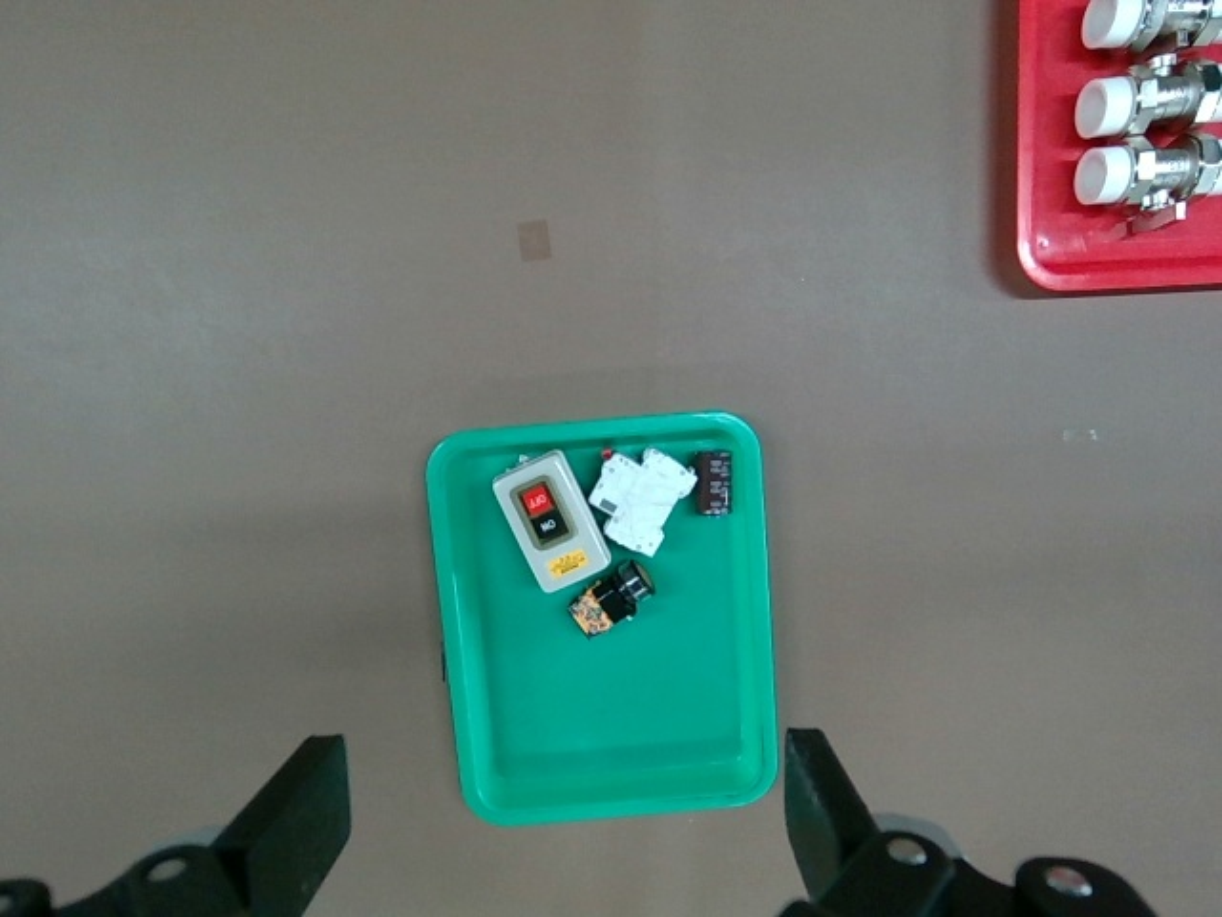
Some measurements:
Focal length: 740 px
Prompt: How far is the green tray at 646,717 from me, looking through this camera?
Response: 63.5 cm

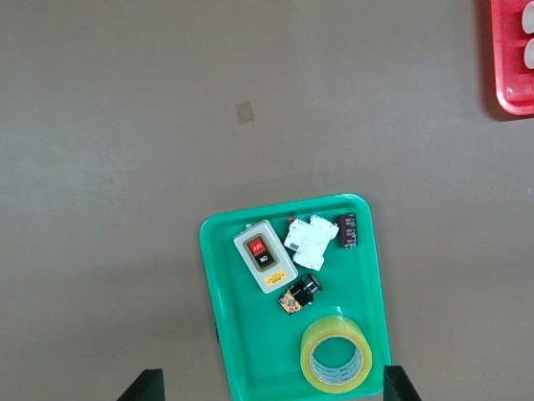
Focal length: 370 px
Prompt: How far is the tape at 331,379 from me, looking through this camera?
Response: 58.8 cm

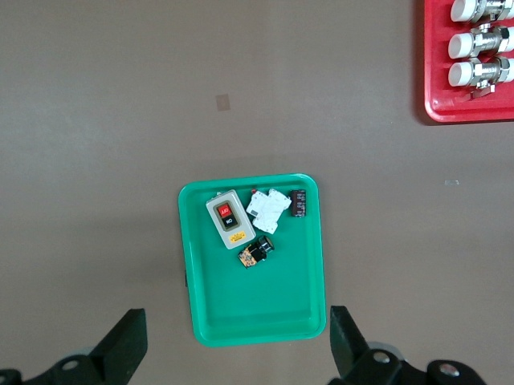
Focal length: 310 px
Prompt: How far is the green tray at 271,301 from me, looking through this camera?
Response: 63.7 cm

